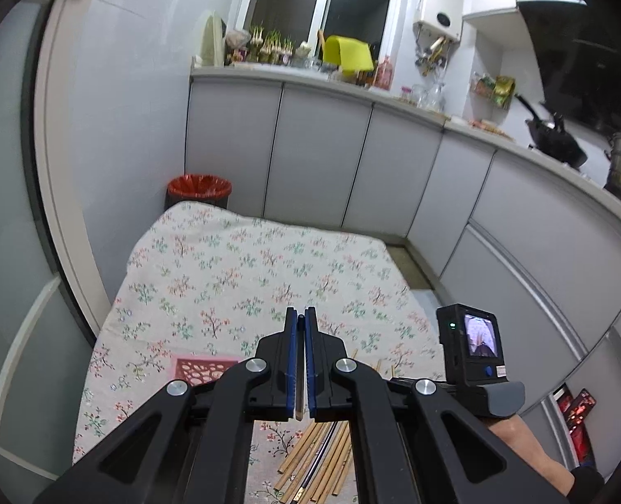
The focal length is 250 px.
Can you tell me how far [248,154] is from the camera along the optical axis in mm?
1028

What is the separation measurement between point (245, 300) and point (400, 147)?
102.9 cm

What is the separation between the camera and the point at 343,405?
0.064m

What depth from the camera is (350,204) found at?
122.7 centimetres

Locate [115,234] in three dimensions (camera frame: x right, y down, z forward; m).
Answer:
(-0.523, -0.047, 0.532)

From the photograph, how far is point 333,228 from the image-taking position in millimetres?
1295

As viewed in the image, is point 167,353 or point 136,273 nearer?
point 167,353

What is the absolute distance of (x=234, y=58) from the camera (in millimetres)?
1148

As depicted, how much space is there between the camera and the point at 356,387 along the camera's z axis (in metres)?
0.066

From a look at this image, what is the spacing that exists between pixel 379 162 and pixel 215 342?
1.062 m

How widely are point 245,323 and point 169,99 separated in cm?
81.9

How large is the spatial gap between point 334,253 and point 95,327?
544mm

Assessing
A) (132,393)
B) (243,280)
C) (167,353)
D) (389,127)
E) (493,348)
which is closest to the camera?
(493,348)

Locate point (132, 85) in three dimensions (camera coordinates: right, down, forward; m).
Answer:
(-0.458, -0.439, 0.426)

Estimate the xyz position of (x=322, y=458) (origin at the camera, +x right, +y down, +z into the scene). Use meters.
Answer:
(0.018, 0.255, 0.235)

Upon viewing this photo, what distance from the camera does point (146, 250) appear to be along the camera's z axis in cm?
43.8

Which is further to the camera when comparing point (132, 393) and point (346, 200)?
point (346, 200)

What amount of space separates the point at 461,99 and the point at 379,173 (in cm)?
85.4

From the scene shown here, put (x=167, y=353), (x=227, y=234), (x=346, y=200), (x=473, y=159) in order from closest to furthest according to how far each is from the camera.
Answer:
1. (x=167, y=353)
2. (x=227, y=234)
3. (x=473, y=159)
4. (x=346, y=200)

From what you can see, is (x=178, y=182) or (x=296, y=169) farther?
(x=296, y=169)

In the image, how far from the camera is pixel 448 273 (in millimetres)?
1009

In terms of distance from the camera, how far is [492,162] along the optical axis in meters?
0.753

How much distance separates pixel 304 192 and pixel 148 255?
83.8cm
